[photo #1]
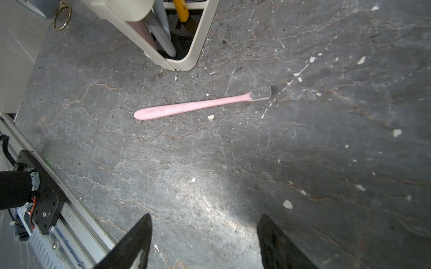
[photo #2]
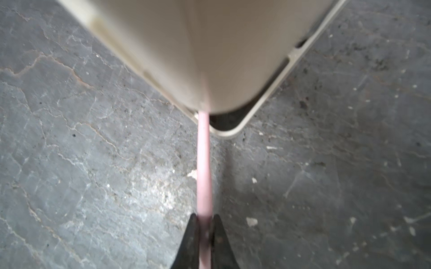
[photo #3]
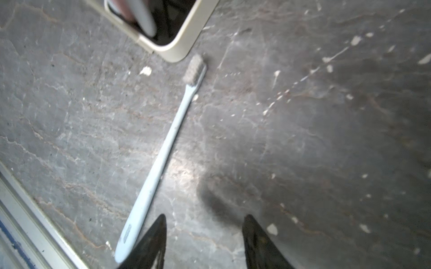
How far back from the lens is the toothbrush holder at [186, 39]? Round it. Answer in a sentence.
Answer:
I'd estimate 12cm.
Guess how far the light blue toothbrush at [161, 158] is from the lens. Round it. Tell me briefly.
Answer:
Roughly 13cm.
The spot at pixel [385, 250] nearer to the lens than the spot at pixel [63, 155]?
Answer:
Yes.
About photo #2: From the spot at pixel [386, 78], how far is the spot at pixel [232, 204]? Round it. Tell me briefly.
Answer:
About 14cm.
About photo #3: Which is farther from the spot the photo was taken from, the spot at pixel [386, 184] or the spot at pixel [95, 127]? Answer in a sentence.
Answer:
The spot at pixel [95, 127] is farther.
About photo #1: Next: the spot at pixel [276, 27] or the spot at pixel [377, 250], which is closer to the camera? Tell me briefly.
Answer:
Going with the spot at pixel [377, 250].
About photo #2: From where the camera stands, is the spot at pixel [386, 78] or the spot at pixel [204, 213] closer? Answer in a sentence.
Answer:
The spot at pixel [204, 213] is the nearer one.
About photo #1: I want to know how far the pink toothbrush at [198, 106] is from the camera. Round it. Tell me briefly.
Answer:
Looks like 18cm.
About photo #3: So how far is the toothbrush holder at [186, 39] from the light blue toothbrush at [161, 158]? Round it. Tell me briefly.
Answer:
Looks like 9cm.
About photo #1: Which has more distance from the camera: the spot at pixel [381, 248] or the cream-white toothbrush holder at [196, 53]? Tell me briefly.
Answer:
The cream-white toothbrush holder at [196, 53], by depth.
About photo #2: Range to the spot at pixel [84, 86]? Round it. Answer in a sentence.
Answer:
The spot at pixel [84, 86] sits about 15cm away.
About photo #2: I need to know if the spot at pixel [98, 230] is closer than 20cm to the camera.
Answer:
Yes.
